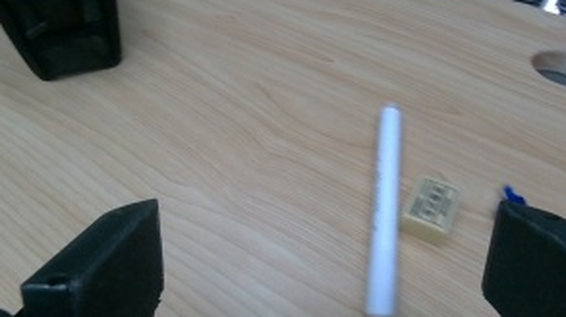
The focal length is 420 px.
Operator: The white pen seen at (x=383, y=279) — depth?
Robot: 7 inches
Operator: Would a 1.8 inches slot accommodate the small pale eraser seen at (x=427, y=213) widthwise? (yes/no)
Robot: yes
